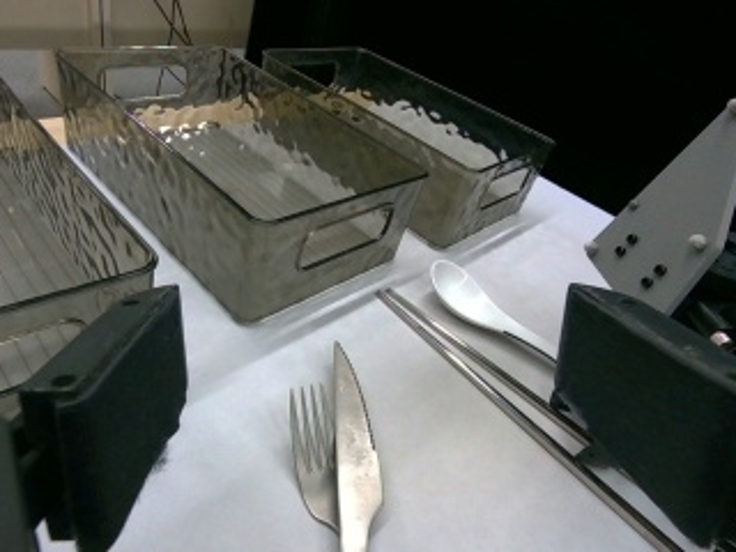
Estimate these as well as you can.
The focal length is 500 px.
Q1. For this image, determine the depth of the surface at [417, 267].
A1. 394 mm.

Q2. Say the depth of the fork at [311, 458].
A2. 236 mm.

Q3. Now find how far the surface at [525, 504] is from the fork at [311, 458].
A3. 110 mm.

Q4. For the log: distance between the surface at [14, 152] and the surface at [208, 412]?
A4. 238 mm.

